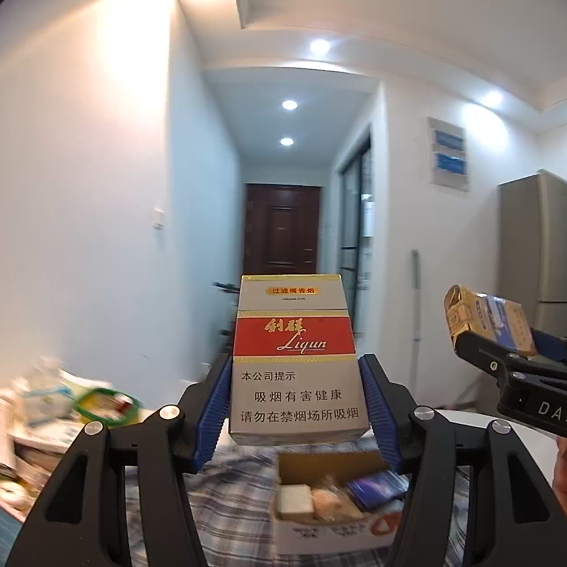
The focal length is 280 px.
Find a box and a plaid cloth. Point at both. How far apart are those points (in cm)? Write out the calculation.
Box: at (298, 390), depth ≈ 10.1 cm
Plaid cloth: at (231, 495), depth ≈ 33.7 cm
Gap across the image ≈ 30.9 cm
Depth gap = 33.7 - 10.1 = 23.6 cm
Straight-line distance = √(gap across the image² + depth gap²) = √(30.9² + 23.6²) = 38.9 cm
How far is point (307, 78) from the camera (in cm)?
153.8
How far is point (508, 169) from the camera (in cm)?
152.3
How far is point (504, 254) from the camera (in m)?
1.527
